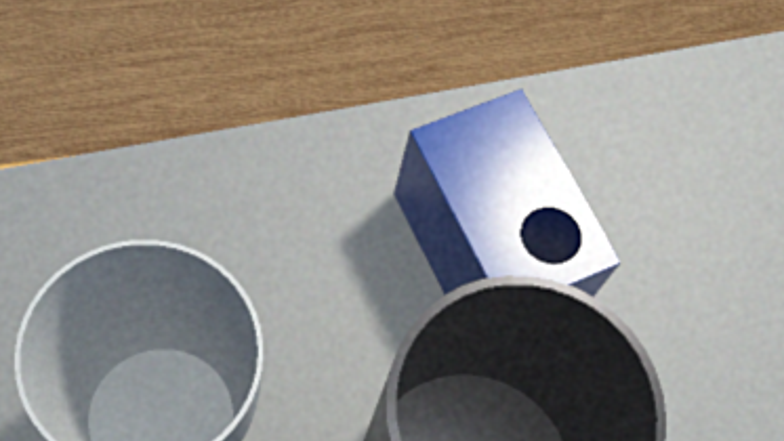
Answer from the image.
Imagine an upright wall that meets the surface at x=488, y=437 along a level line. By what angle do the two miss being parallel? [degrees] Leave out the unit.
90
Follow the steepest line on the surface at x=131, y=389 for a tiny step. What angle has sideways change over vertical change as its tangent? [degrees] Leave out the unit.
90
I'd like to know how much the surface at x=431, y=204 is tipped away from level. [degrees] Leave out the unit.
90
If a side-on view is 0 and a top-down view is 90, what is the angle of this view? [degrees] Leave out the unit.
65
